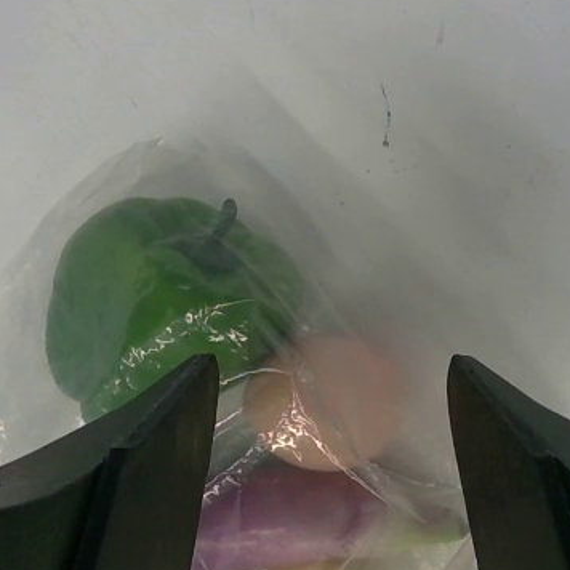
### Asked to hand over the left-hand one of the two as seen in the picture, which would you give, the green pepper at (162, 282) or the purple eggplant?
the green pepper

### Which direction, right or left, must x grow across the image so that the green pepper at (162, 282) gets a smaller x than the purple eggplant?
right

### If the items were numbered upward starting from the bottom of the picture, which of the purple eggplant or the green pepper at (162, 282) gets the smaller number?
the purple eggplant

